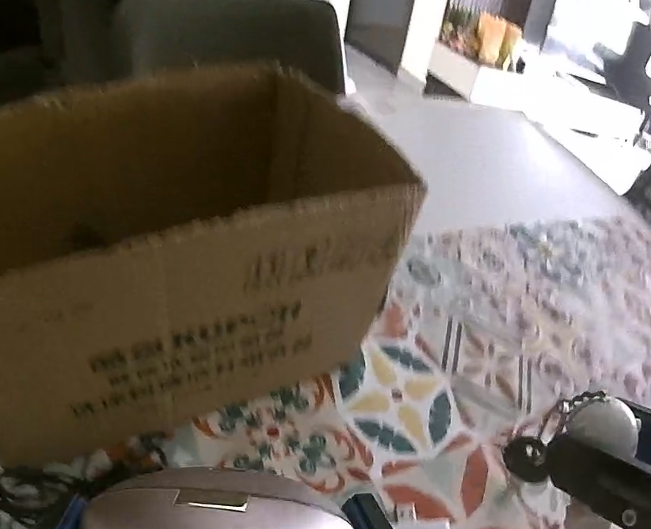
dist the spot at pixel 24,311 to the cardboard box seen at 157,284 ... 5 cm.
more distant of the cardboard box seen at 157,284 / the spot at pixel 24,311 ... The cardboard box seen at 157,284.
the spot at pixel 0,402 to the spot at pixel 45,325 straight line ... 5 cm.
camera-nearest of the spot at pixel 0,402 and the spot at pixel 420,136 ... The spot at pixel 0,402.
